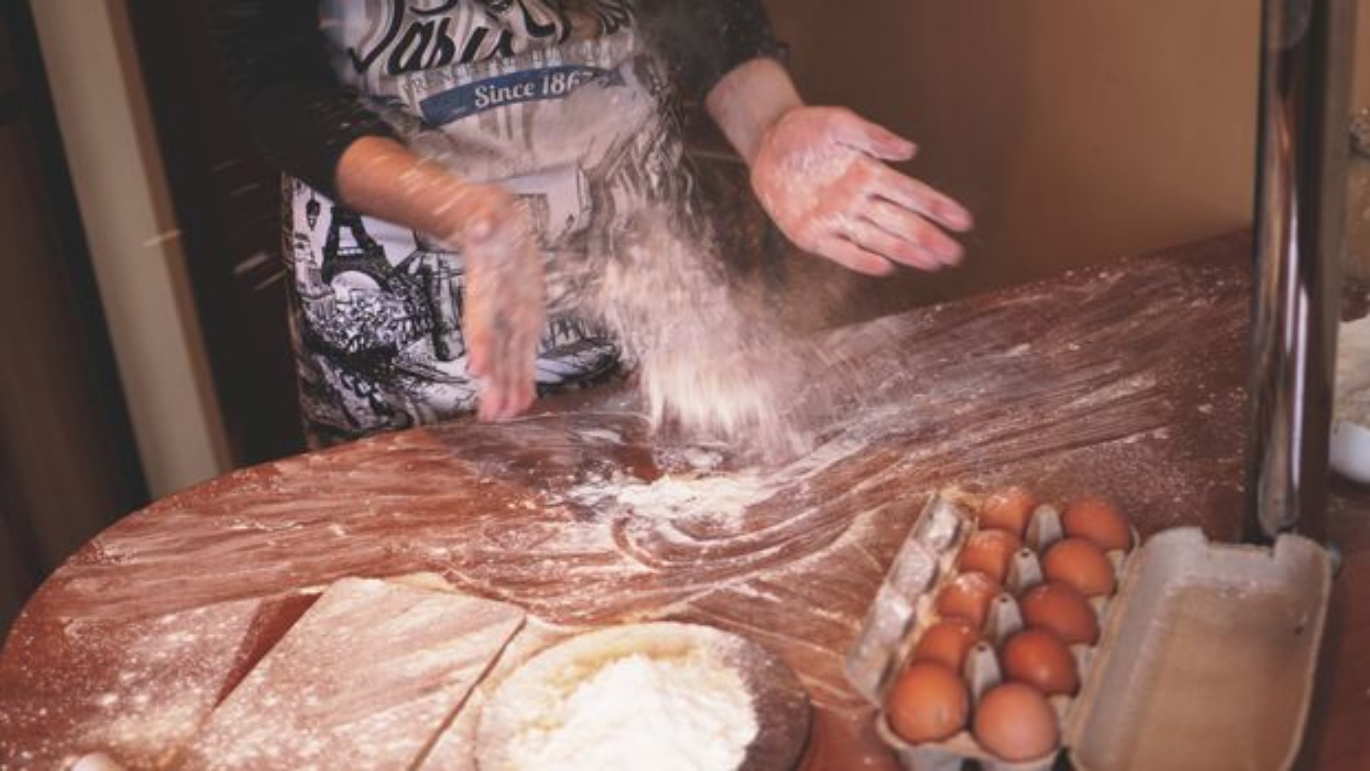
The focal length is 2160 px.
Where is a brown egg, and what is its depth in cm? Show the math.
Position in the image: (928, 703)
Edges: (890, 719), (965, 688)
Apparent size = sqrt((965 - 890)^2 + (719 - 688)^2) = 81 px
Actual size ≈ 4.5 cm
Depth = focal length * actual size / apparent size = 2160 * 4.5 / 81 = 120.0 cm
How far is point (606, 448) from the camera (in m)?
1.593
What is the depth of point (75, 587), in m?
1.473
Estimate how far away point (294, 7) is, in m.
1.759
